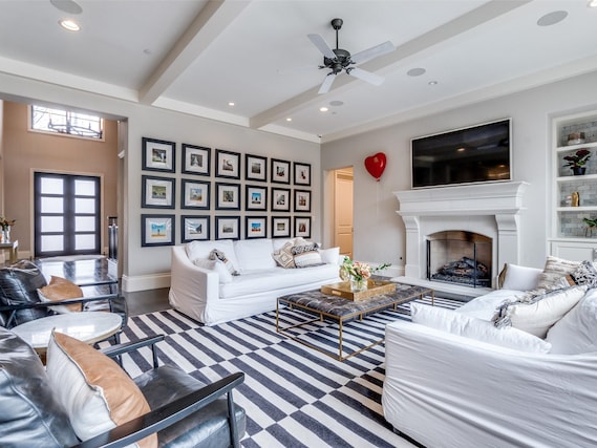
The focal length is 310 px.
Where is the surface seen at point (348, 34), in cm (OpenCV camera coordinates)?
(55, -207, 340)

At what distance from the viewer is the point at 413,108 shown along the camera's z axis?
5.51 metres

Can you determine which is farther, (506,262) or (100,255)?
(100,255)

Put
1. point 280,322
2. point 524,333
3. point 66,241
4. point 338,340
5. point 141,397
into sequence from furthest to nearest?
point 66,241 → point 280,322 → point 338,340 → point 524,333 → point 141,397

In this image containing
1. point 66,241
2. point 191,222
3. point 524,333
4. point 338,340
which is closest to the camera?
point 524,333

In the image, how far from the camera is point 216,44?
142 inches

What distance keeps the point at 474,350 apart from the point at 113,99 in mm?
5591

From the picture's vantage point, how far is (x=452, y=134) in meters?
5.15

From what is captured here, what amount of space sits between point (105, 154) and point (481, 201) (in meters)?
10.8

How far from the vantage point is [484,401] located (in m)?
1.32

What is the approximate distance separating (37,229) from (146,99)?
729 centimetres

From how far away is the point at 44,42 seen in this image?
3680 mm

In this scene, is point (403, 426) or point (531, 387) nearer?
point (531, 387)

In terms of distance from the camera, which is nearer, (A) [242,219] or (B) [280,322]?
(B) [280,322]

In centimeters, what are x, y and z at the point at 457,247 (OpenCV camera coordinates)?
(280, 40, 539)

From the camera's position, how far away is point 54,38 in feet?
11.8

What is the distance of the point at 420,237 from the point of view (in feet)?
18.2

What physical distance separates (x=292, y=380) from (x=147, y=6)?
3.54 m

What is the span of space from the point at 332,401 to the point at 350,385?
232mm

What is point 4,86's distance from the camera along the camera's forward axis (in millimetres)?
4119

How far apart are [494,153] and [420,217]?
5.00 feet

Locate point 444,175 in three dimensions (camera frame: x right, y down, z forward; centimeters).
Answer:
(249, -82, 526)

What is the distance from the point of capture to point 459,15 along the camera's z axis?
3016 mm
